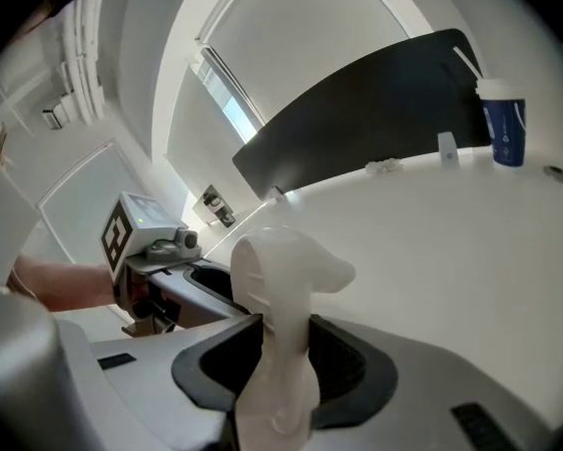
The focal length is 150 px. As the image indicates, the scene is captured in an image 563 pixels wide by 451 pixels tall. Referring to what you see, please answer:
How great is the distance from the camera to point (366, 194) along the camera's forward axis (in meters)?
0.30

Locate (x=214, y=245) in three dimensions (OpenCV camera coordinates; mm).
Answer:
(-311, 88, 673)

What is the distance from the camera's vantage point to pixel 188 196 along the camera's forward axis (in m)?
1.63

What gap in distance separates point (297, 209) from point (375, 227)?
0.26m

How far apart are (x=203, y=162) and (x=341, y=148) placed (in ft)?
3.69

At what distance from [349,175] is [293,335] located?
0.44 m

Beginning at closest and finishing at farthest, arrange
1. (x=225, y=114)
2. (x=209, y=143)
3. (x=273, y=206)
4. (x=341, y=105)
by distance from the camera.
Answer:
(x=341, y=105), (x=273, y=206), (x=225, y=114), (x=209, y=143)

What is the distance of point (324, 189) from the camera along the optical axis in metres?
0.45

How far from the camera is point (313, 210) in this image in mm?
386

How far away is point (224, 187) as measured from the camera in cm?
117.3

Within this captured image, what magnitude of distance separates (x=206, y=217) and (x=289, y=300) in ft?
4.79

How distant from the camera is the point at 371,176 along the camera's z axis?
0.35 m

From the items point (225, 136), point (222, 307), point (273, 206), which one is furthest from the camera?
point (225, 136)

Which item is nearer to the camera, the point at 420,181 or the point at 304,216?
the point at 420,181

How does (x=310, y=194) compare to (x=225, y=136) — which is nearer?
(x=310, y=194)

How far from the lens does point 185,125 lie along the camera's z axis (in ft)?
3.08

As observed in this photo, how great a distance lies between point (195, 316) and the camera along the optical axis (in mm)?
94

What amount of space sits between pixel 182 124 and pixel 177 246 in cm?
129.9

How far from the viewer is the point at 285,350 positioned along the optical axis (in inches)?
3.19

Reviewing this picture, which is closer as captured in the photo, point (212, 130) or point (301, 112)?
point (301, 112)

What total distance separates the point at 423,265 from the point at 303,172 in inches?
16.61

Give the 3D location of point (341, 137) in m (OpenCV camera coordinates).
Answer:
(0.147, -0.223, 0.342)

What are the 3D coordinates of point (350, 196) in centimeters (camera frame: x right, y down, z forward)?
(16.0, -6.9, 33.6)
